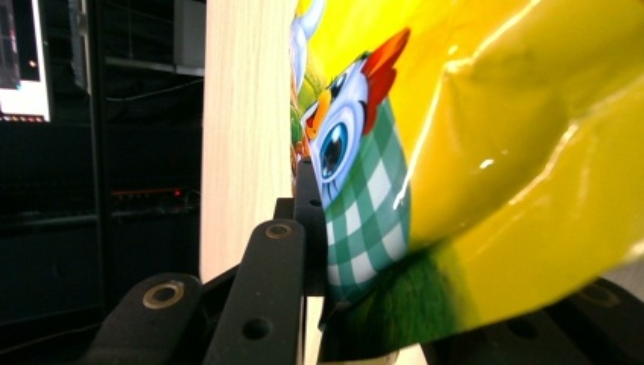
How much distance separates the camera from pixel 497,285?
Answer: 0.05 m
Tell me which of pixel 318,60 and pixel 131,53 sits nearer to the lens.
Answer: pixel 318,60
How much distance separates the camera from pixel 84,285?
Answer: 1.62 m
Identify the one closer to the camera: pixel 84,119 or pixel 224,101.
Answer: pixel 224,101
